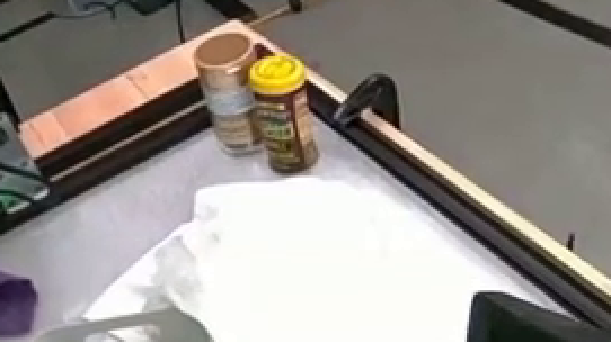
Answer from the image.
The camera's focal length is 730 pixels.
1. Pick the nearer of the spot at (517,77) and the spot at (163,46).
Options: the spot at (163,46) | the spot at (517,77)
the spot at (517,77)
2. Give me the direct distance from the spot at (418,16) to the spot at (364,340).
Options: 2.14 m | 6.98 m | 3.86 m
2.14 m
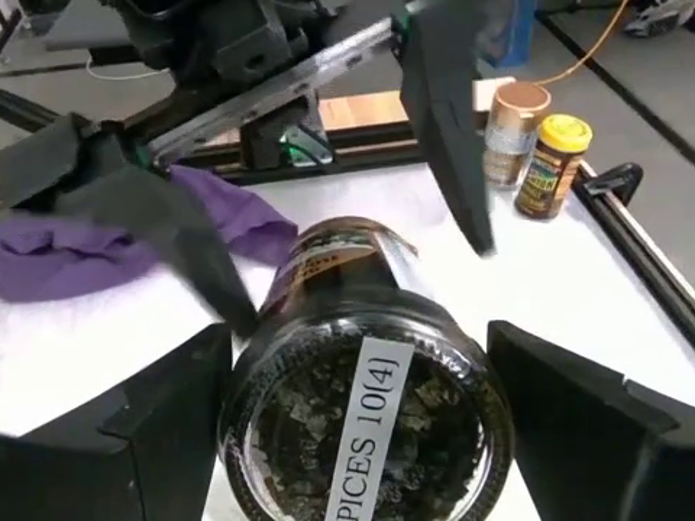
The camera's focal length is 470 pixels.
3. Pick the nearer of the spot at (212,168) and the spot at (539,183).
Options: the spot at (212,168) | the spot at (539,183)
the spot at (539,183)
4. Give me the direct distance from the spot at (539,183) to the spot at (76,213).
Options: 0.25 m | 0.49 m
0.49 m
